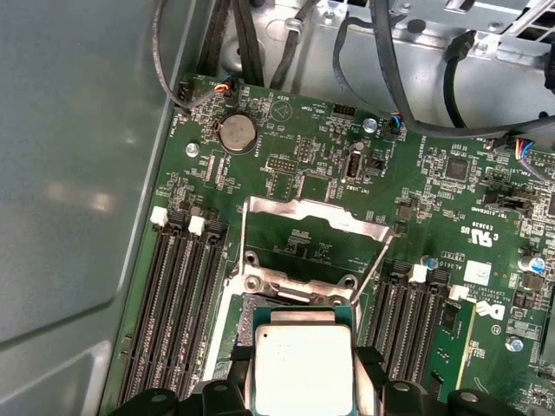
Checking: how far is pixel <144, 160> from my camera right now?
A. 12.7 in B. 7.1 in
B
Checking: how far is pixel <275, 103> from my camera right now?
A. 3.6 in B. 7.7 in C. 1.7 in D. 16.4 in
B
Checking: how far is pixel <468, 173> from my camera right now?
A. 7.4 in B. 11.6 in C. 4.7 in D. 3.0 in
A
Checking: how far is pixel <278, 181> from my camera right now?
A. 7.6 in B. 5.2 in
A
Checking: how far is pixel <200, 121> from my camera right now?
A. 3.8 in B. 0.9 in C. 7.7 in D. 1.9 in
C
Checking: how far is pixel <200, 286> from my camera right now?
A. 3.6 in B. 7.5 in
B
